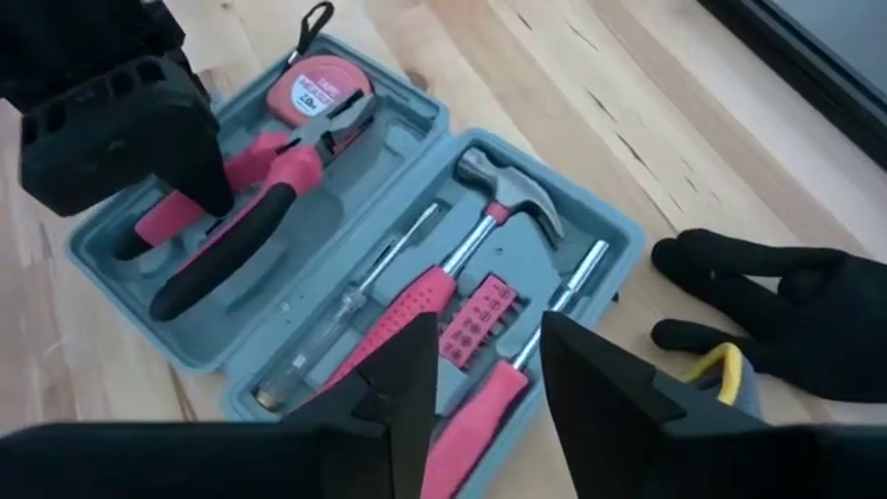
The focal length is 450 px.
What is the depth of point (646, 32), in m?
0.327
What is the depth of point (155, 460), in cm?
3.5
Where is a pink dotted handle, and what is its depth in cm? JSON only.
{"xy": [426, 295], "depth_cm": 23.2}
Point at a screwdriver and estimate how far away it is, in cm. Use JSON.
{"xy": [463, 441], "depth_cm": 20.5}
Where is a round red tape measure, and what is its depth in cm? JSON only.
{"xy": [322, 78], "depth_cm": 28.4}
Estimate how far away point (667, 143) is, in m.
0.287
